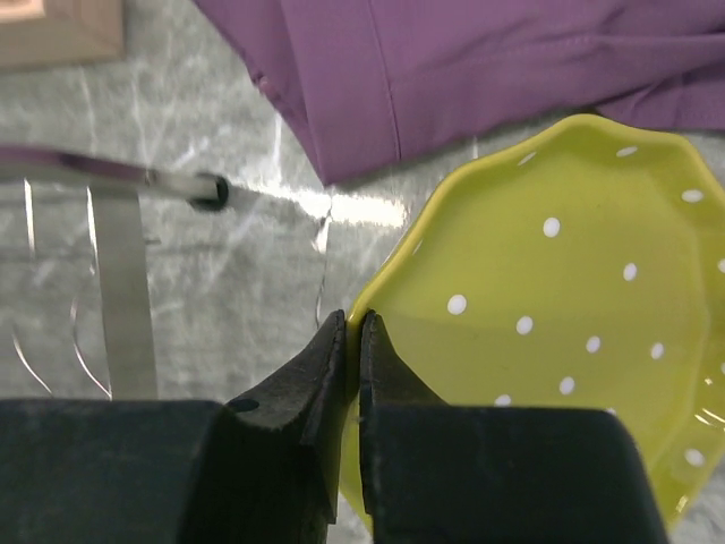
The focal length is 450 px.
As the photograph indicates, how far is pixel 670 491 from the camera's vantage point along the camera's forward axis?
0.197m

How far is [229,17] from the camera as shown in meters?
0.227

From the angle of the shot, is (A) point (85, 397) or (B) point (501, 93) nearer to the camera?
(B) point (501, 93)

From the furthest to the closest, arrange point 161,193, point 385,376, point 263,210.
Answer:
1. point 263,210
2. point 161,193
3. point 385,376

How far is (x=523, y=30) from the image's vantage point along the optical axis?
0.617ft

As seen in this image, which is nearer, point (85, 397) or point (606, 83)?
point (606, 83)

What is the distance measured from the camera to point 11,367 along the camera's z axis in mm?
297

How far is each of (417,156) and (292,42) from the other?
8.2 cm

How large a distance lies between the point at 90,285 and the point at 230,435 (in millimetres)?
295

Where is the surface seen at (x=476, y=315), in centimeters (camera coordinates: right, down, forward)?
(3.9, 1.7, 16.4)

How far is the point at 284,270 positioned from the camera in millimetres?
255

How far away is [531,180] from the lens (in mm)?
163

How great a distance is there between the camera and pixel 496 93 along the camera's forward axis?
0.655ft

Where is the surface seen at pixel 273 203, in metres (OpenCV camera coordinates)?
(-0.056, -0.038, 0.253)

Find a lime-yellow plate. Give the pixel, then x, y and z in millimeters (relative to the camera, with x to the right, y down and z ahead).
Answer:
(566, 329), at (78, 24, 178)

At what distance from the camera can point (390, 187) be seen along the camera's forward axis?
240 millimetres

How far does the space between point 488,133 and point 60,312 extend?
0.286m

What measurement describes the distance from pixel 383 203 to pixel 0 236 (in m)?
0.256
